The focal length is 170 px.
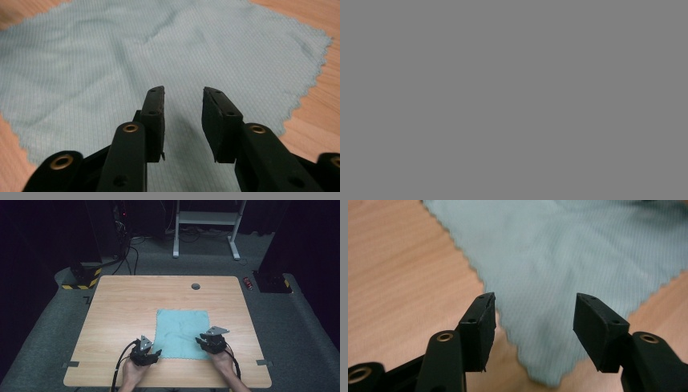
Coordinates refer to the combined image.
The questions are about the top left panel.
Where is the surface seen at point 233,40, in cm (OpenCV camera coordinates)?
(6.0, -5.2, 16.3)

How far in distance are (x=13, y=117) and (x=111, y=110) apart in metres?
0.07

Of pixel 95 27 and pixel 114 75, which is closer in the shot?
pixel 114 75

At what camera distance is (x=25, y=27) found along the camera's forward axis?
17.8 cm

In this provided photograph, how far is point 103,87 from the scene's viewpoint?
0.454ft

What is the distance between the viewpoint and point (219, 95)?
8.8 centimetres

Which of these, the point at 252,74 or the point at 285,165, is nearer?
the point at 285,165

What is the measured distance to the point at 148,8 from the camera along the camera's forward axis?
19.0 cm

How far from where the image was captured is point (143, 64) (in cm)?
14.9

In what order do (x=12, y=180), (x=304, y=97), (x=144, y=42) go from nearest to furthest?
1. (x=12, y=180)
2. (x=304, y=97)
3. (x=144, y=42)

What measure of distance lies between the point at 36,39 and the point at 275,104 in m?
0.22

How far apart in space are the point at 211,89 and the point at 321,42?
0.464 ft

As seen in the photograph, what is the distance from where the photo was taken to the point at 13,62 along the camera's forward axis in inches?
6.03

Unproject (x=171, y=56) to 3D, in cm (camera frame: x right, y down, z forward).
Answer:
(0.1, -3.5, 15.3)

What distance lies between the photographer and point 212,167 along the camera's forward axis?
0.11 metres

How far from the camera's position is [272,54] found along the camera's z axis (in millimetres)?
153

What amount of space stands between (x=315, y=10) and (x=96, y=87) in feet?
0.77
